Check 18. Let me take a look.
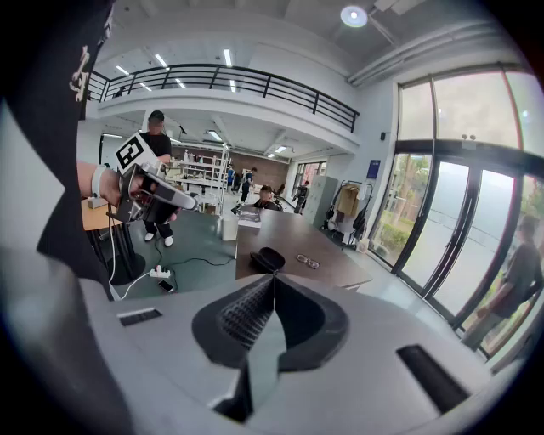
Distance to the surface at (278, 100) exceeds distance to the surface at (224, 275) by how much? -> ~94 cm
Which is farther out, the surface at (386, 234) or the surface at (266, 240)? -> the surface at (386, 234)
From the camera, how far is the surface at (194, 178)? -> ~314 cm
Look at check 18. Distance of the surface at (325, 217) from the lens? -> ~389 cm
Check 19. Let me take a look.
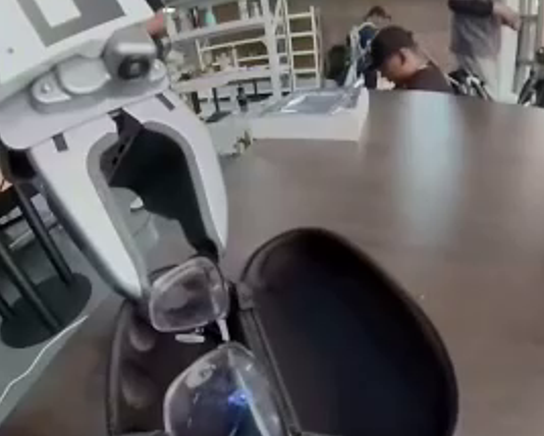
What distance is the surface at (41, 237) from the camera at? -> ~153 cm
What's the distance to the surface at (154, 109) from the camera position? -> ~18 cm
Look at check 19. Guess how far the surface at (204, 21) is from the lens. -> ~275 cm
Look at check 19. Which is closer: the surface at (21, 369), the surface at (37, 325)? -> the surface at (21, 369)
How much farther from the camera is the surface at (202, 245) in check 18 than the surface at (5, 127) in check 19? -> 184 cm
